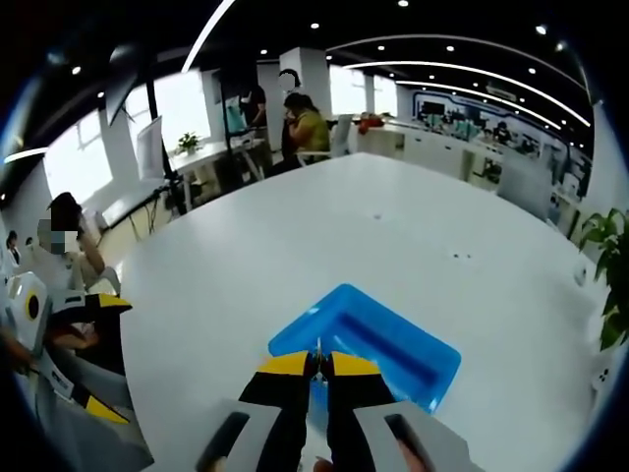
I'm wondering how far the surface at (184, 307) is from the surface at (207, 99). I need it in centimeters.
around 447.0 cm
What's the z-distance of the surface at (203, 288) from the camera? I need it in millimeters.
around 324 mm
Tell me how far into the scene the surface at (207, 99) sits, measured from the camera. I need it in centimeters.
around 287.2 cm
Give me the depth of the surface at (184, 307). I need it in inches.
around 11.4 in
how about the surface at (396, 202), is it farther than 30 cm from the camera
yes
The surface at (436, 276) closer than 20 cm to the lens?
no
